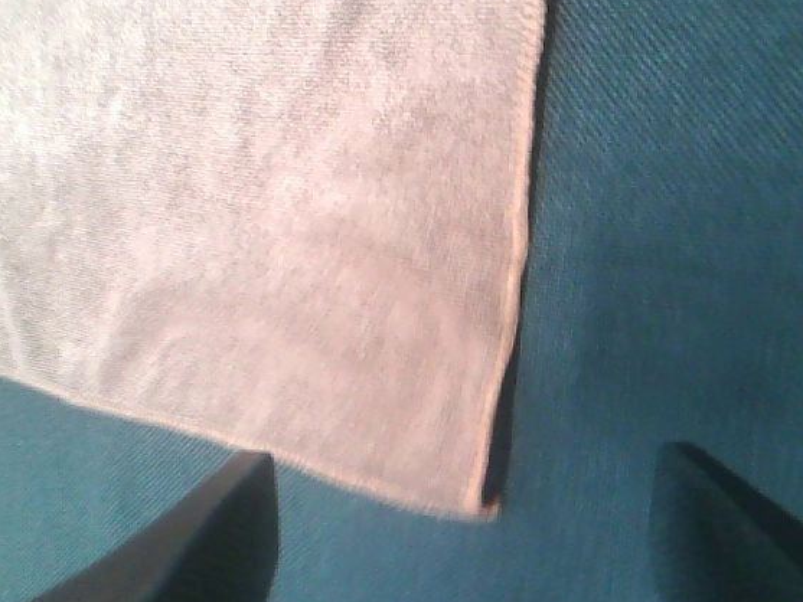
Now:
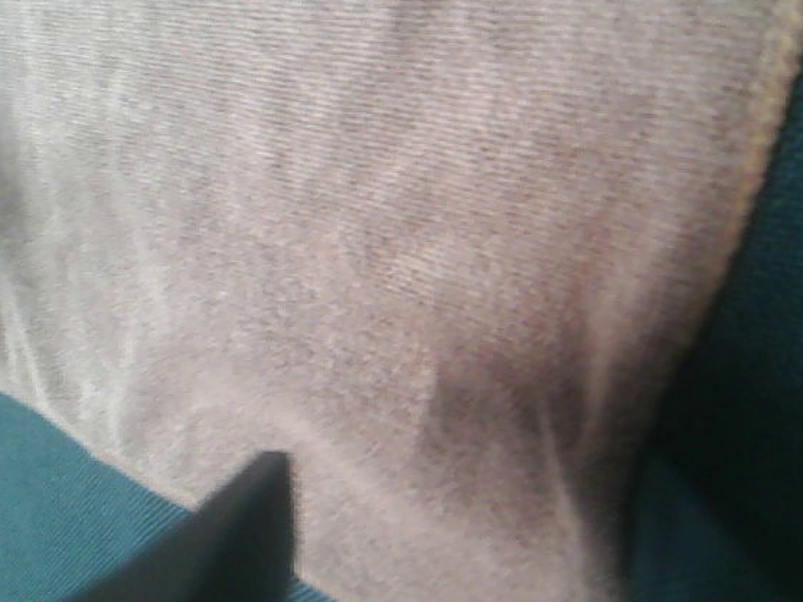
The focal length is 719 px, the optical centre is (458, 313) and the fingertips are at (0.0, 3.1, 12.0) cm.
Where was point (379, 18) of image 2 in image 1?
[315, 48]
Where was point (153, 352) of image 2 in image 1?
[137, 296]
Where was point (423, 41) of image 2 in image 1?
[343, 61]
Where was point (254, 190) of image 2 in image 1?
[225, 166]
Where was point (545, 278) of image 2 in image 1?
[424, 193]
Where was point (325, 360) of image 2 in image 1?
[277, 272]
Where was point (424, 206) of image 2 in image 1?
[345, 160]
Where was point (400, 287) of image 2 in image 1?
[327, 213]
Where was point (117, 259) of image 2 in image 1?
[107, 234]
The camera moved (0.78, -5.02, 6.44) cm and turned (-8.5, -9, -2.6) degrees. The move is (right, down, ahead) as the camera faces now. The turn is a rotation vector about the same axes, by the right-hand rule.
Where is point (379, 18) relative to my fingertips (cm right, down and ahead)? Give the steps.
In image 1: (315, 48)
Lens distortion: small
With the camera's turn undone = (315, 48) rotated by (8.5, 9, 2.6) degrees = (439, -79)
Disparity in y = -79 - 18 = -97 px
Pixels from centre = -79 - 313 = -392 px
Depth = (focal length × move down - pixels from centre × move ahead) / disparity = (719 × (-5.02) - (-392) × 6.44) / (-97) = (-3609.38 - (-2524.48)) / (-97) = -1084.9 / (-97) = 11.2 cm
Right of the camera = (x - centre x) × depth / focal length = (379 - 458) × 11.2 / 719 = -1.2 cm
Down from the camera = (y - centre y) × depth / focal length = (18 - 313) × 11.2 / 719 = -4.6 cm
From the fingertips = (right, down, depth) - fingertips = (-1.2, -4.6, 11.2) - (0.0, 3.1, 12.0) = (-1.2, -7.7, -0.8) cm
Between the fingers? no
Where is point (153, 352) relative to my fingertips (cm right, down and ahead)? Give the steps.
In image 1: (137, 296)
Lens distortion: small
With the camera's turn undone = (137, 296) rotated by (8.5, 9, 2.6) degrees = (264, 180)
Disparity in y = 180 - 352 = -172 px
Pixels from centre = 180 - 313 = -133 px
Depth = (focal length × move down - pixels from centre × move ahead) / disparity = (719 × (-5.02) - (-133) × 6.44) / (-172) = (-3609.38 - (-856.52)) / (-172) = -2752.86 / (-172) = 16.0 cm
Right of the camera = (x - centre x) × depth / focal length = (153 - 458) × 16.0 / 719 = -6.8 cm
Down from the camera = (y - centre y) × depth / focal length = (352 - 313) × 16.0 / 719 = 0.9 cm
From the fingertips = (right, down, depth) - fingertips = (-6.8, 0.9, 16.0) - (0.0, 3.1, 12.0) = (-6.8, -2.2, 4.0) cm
Between the fingers? no
